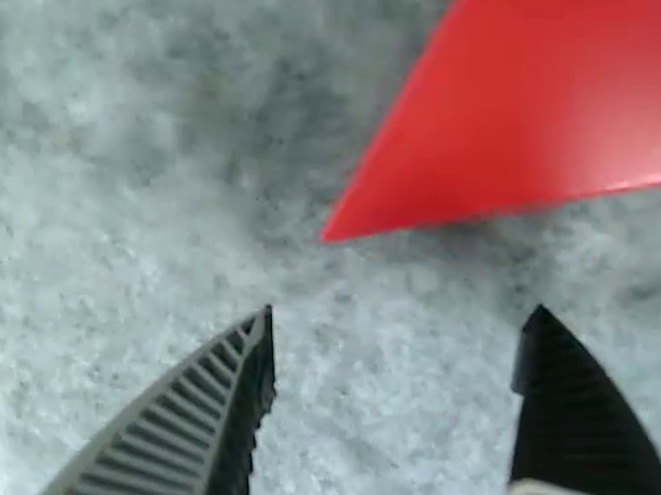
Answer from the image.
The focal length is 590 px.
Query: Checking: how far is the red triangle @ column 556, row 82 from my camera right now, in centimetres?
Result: That's 9.7 centimetres.
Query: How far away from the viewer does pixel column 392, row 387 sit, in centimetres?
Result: About 14.4 centimetres from the camera.
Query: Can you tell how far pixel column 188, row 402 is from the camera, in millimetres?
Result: It's 97 millimetres away.
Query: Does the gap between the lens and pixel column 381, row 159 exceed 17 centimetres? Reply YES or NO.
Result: NO
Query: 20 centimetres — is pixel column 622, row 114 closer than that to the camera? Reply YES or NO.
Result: YES
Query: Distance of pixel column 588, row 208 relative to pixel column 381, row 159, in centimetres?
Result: About 3.9 centimetres, straight-line.
